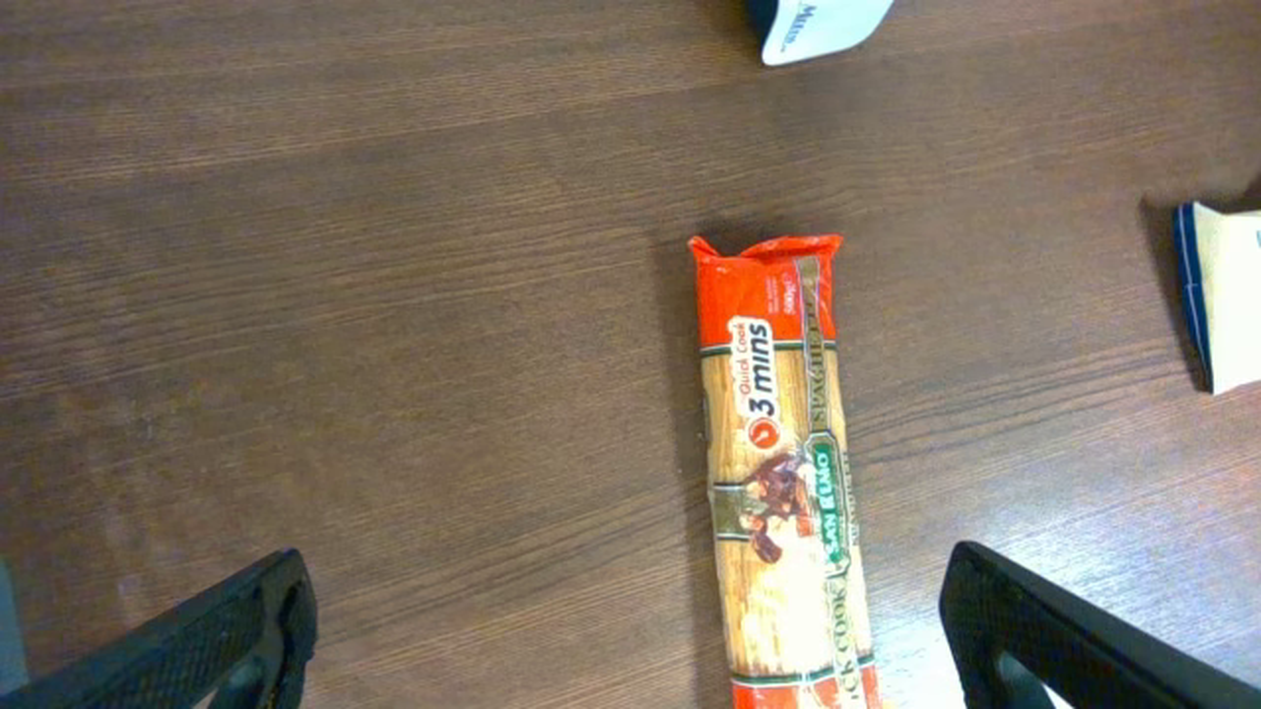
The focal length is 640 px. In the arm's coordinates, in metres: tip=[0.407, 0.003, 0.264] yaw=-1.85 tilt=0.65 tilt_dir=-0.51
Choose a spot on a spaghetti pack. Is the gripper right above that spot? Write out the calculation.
Spaghetti pack: at (783, 473)
Going straight down, the gripper lands at: (546, 499)
Error right in the picture: about 0.127 m
Error up in the picture: about 0.017 m
Picture right, in the arm's axes = (cos(yaw), sin(yaw)) = (cos(-1.85), sin(-1.85)) = (-0.276, -0.961)
Picture up, in the arm's axes = (-sin(yaw), cos(yaw)) = (0.961, -0.276)
Move = error right * picture right + error up * picture up = 0.127 * (-0.276, -0.961) + 0.017 * (0.961, -0.276) = (-0.019, -0.127) m
New position = tip + move = (0.407, 0.003) + (-0.019, -0.127) = (0.388, -0.124) m
Length of the move = sqrt((-0.019)^2 + (-0.127)^2) = 0.128 m
Lined up (within 0.02 m)? 0.128 >= 0.02, so no
